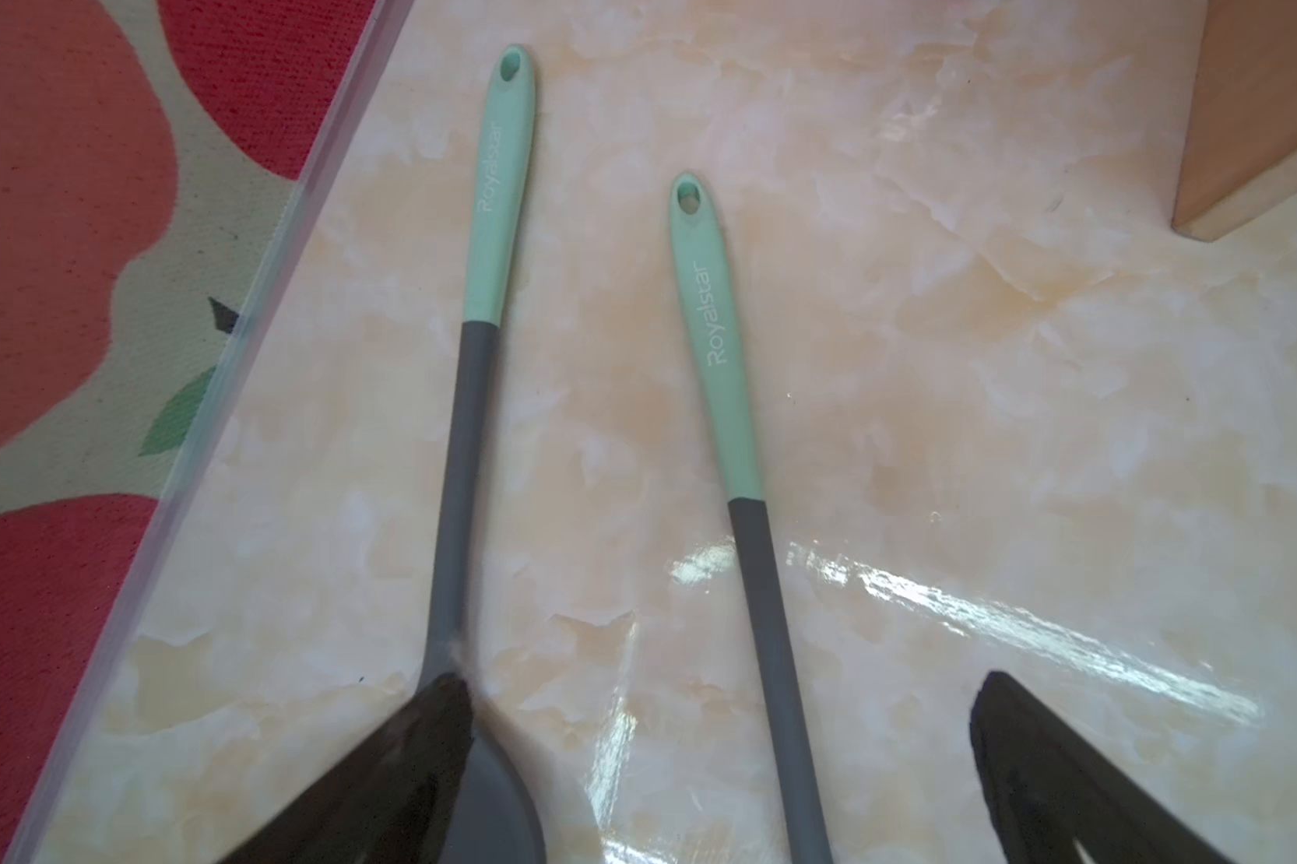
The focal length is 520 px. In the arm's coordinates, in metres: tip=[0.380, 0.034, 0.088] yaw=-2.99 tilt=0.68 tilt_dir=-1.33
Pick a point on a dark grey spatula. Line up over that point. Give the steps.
Dark grey spatula: pixel (728, 364)
Where the gripper would land: (743, 619)
Offset right in the image: about -0.004 m
Offset up in the image: about 0.077 m
Image right, in the arm's axes = (cos(yaw), sin(yaw)) = (cos(-2.99), sin(-2.99)) = (-0.989, -0.151)
Image up, in the arm's axes = (-sin(yaw), cos(yaw)) = (0.151, -0.989)
Move = offset right * image right + offset up * image up = -0.004 * (-0.989, -0.151) + 0.077 * (0.151, -0.989) = (0.016, -0.076) m
Goal = tip + move = (0.380, 0.034) + (0.016, -0.076) = (0.396, -0.042) m
Distance to move = sqrt(0.016^2 + (-0.076)^2) = 0.078 m
Lined up before the move (within 0.02 m)? 0.078 >= 0.02, so no
